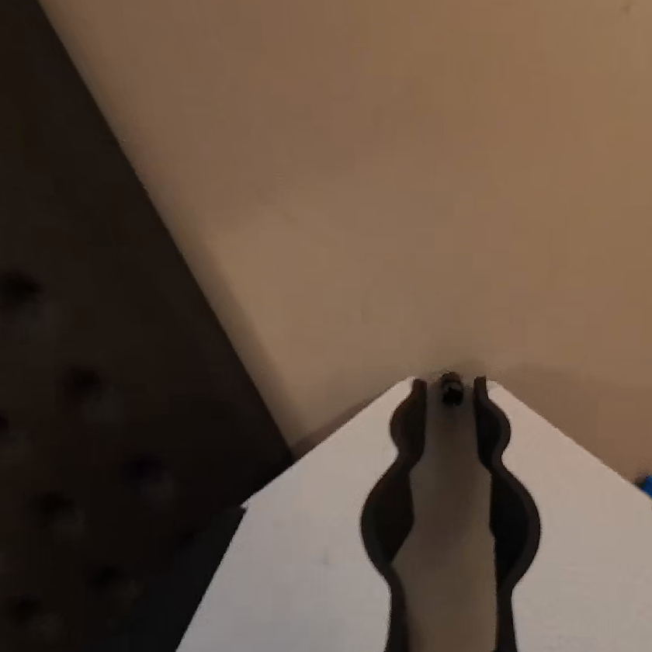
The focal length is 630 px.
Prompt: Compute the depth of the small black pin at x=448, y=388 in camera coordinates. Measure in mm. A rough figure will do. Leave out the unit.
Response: 152

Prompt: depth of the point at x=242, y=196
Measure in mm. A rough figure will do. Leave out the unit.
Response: 156

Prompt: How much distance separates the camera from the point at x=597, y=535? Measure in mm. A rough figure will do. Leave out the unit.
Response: 79

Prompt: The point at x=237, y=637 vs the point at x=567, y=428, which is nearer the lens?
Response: point at x=237, y=637

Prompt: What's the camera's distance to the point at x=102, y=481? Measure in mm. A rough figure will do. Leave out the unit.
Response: 153

